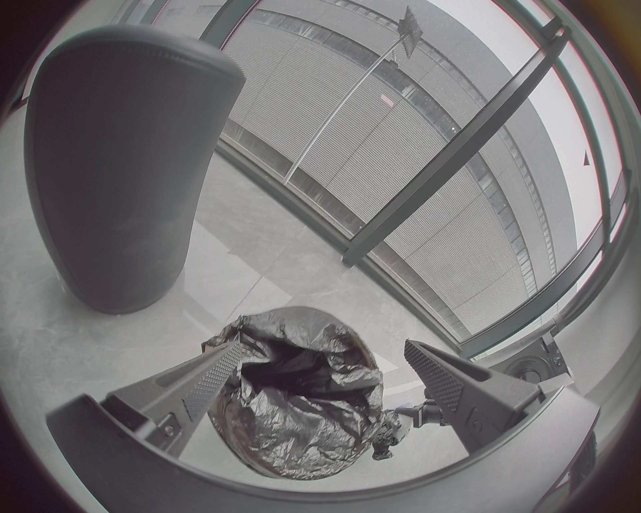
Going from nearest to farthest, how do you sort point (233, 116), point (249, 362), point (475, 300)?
point (249, 362), point (233, 116), point (475, 300)

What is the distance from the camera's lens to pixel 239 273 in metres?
0.495

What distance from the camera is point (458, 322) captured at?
1138mm

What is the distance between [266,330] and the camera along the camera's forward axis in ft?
0.595

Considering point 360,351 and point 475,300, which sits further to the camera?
point 475,300

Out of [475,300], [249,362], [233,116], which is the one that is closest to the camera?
[249,362]

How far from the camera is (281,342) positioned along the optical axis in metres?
0.189

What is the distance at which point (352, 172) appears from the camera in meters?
0.829

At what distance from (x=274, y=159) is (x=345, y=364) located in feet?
3.317

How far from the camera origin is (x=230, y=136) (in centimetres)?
85.2

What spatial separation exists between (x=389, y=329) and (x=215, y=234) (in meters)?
0.864

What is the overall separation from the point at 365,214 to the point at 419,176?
349 mm

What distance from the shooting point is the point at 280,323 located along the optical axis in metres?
0.197

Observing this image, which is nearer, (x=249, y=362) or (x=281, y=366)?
(x=249, y=362)

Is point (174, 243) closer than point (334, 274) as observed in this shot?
Yes

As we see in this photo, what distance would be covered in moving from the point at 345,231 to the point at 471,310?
1.169 m

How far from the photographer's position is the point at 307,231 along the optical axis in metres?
0.897

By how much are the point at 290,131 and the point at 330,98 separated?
0.865 ft

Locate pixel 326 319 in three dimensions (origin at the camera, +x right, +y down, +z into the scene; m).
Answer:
(0.008, 0.091, 0.245)

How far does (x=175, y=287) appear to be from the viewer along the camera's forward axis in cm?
34.3

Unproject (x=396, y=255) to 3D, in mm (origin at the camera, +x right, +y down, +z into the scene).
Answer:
(458, -9, 990)

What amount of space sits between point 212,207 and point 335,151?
634mm

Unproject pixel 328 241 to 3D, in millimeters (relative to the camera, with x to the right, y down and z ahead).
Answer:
(44, -90, 970)
